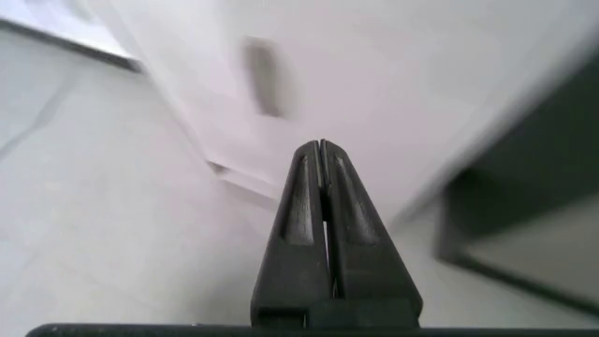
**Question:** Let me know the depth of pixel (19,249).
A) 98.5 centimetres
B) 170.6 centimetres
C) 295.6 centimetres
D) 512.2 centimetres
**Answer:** A

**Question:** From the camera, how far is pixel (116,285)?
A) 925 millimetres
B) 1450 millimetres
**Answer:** A

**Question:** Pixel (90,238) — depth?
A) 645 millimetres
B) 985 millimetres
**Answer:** B

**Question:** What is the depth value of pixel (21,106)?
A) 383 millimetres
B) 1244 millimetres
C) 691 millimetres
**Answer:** B

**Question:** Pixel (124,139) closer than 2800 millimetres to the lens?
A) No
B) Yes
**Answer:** B

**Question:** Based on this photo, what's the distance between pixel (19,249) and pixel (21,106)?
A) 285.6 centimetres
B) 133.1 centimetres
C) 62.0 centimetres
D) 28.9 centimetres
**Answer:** C

